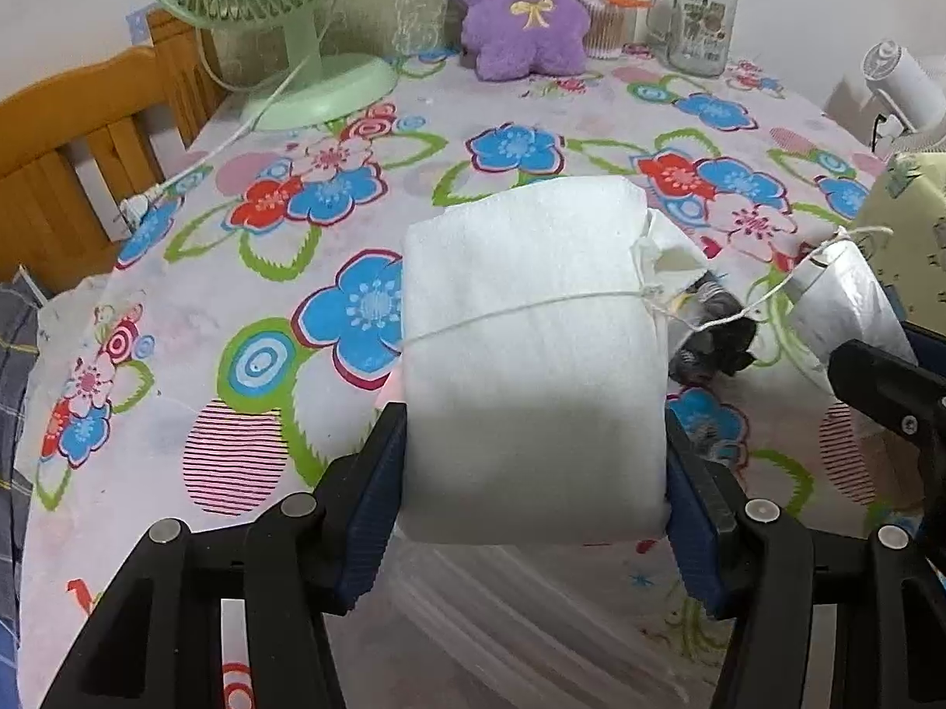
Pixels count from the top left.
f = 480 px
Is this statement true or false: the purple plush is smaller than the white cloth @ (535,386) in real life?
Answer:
False.
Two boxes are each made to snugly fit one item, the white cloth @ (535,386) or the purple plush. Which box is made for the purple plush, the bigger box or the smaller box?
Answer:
The bigger box.
